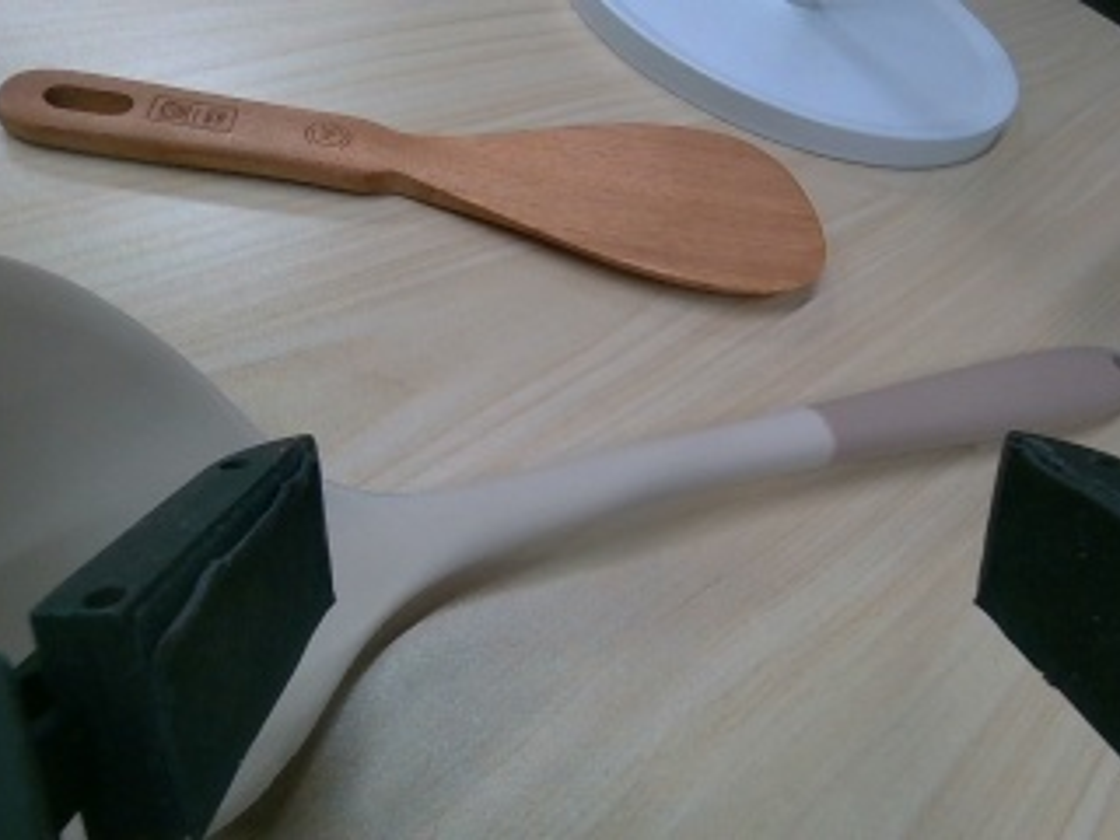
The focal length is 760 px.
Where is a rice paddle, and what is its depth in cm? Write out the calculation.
Position in the image: (418, 173)
Edges: (17, 73), (820, 234)
Size in pixels = sqrt((820 - 17)^2 + (234 - 73)^2) = 819 px
Actual size: about 22.1 cm
Depth = focal length * actual size / size in pixels = 760 * 22.1 / 819 = 20.5 cm
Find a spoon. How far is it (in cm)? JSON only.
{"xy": [540, 509], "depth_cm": 15.8}
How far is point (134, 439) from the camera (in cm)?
12.4
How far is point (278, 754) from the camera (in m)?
0.117
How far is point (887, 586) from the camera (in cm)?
17.1
